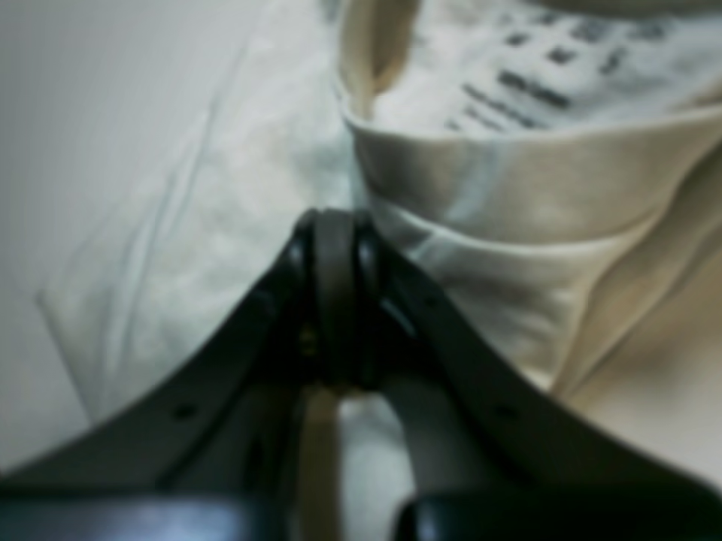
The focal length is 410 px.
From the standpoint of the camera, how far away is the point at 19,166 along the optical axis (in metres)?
0.250

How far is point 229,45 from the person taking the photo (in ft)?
0.642

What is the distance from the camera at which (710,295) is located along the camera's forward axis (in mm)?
105

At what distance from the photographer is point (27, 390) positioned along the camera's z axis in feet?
0.667

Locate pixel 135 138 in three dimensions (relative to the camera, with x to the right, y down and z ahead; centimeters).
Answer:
(-11.8, -6.9, 21.3)

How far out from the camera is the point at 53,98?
25.0 centimetres

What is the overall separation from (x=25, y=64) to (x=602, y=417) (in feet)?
1.236

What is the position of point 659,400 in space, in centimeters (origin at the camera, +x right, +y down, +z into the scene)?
(7.4, 3.2, 10.3)

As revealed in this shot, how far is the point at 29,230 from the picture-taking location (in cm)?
23.2

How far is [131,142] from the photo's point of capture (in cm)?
21.3

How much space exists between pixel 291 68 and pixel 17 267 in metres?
0.195

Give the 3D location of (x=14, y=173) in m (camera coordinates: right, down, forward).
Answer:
(-0.217, -0.061, 0.250)

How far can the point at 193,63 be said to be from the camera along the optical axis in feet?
0.672

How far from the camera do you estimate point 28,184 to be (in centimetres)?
24.2
